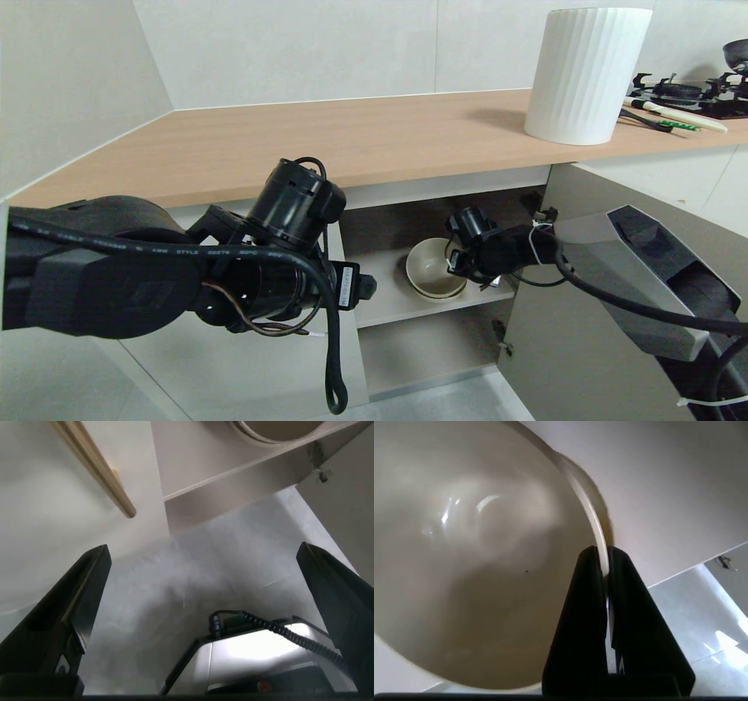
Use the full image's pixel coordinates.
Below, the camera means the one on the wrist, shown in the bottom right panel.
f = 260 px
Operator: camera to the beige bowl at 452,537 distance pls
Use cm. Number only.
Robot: 18.4
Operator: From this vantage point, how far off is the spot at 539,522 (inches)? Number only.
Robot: 6.7
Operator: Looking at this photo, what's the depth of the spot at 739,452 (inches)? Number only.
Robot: 6.1
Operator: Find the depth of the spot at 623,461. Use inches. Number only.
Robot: 6.7
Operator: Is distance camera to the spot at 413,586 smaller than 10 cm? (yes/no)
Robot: No
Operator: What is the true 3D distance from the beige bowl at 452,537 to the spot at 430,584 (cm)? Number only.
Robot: 3.5
